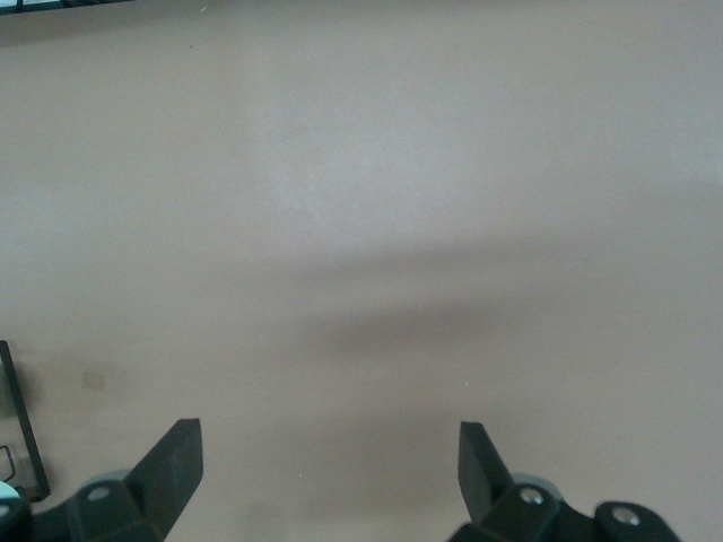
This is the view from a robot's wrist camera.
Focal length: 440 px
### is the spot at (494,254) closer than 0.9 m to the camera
yes

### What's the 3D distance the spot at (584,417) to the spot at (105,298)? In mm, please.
About 637 mm, straight-line.

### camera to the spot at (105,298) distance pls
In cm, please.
The depth is 55.8 cm.

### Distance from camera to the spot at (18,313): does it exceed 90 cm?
no

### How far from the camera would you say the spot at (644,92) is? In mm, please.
502 mm from the camera.

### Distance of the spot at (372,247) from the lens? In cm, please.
53.8 cm from the camera.

